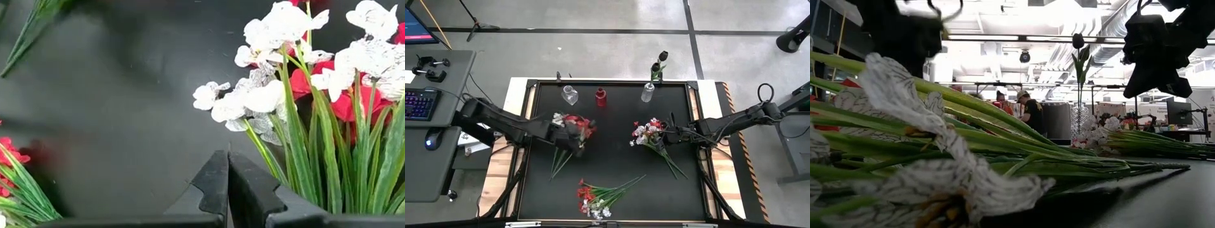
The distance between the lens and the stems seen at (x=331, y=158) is 15.2 centimeters.
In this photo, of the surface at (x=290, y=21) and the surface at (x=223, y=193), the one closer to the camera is the surface at (x=223, y=193).
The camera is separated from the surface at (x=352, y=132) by 15.5 centimeters.
